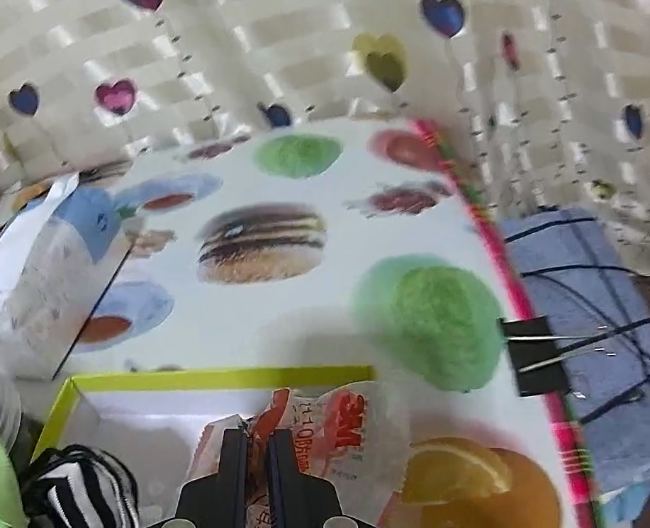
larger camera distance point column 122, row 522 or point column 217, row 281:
point column 217, row 281
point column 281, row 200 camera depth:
356 millimeters
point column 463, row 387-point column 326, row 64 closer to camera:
point column 463, row 387
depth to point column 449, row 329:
232 millimeters
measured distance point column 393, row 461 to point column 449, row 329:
110 millimeters
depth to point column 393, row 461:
137 millimeters
